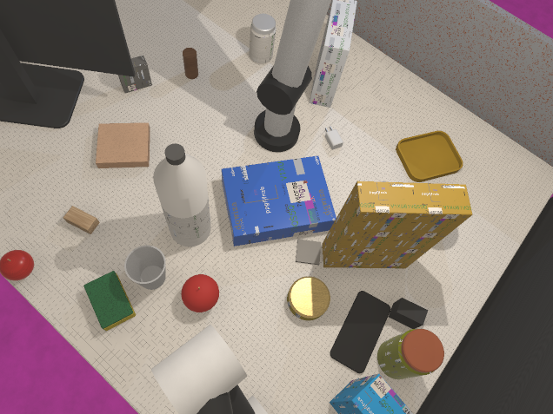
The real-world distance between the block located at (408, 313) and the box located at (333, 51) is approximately 57.3 centimeters.
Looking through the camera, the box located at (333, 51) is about 96.3 centimeters away.
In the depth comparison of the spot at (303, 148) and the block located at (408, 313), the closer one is the block located at (408, 313).
